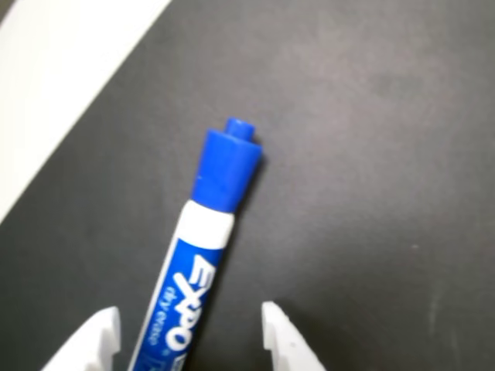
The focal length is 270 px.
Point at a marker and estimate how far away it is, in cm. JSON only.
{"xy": [230, 156], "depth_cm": 7.5}
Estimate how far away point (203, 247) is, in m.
0.080
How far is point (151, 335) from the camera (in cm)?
8.5
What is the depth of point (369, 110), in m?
0.079
